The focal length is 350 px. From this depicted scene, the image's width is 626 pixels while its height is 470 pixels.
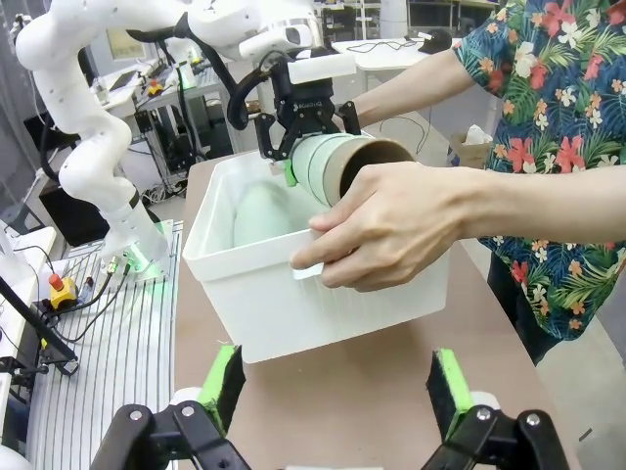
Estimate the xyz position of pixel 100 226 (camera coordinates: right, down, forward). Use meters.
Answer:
(-1.424, -0.131, 2.060)

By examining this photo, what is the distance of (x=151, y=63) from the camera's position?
265.0 cm

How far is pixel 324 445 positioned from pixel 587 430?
4.605 feet

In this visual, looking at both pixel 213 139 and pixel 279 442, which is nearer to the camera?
pixel 279 442

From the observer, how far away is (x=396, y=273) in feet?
0.853

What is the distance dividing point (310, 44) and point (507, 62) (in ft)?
1.196

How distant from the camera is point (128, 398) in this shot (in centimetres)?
66.9

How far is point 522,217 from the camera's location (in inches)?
9.90

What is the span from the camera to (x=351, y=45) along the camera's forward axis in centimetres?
187.7

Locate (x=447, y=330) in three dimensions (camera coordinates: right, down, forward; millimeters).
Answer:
(232, 146, 570)

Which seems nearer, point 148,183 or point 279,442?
point 279,442

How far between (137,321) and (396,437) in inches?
26.92

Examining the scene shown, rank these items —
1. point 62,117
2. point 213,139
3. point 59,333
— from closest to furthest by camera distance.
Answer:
point 62,117 → point 59,333 → point 213,139

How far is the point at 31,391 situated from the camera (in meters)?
0.667

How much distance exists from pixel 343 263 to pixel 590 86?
0.432 meters

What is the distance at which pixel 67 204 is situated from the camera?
190.2 centimetres

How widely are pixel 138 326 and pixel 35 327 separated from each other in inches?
11.73

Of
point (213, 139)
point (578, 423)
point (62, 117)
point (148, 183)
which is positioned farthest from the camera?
point (213, 139)

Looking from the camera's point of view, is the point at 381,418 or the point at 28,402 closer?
the point at 381,418

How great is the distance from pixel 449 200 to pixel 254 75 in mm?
313

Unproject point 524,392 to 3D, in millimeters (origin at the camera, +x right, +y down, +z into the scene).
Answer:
(342, 236, 466)

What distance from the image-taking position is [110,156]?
72.0 cm

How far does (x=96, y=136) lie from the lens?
27.45 inches
